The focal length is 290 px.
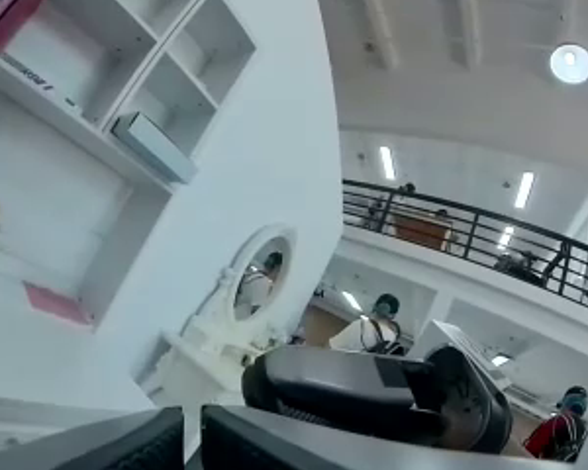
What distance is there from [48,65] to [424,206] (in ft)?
16.892

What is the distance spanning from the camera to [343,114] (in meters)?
6.187

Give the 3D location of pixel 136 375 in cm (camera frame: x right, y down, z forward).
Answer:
(-74.4, 70.5, 121.6)

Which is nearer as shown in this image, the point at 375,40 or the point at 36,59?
the point at 36,59

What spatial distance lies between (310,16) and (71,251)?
6.312ft

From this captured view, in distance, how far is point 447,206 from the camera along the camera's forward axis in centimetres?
475.1

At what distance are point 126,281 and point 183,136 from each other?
0.547 m

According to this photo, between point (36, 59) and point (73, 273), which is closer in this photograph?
point (36, 59)

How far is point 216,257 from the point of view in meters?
1.510

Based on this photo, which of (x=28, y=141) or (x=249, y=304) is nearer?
(x=28, y=141)

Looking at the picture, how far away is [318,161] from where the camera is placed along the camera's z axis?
7.151ft

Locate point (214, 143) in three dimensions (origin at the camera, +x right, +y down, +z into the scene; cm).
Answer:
(-34.0, -42.3, 130.3)

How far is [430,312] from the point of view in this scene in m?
4.009

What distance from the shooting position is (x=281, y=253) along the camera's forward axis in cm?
207.3

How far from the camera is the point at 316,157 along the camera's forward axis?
7.022 ft

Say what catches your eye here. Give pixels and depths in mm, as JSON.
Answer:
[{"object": "shelf", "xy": [44, 65], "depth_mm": 630}, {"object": "pink book", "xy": [12, 14], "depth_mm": 421}]

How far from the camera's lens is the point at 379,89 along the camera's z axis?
5802 mm

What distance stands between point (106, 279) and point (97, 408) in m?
0.531
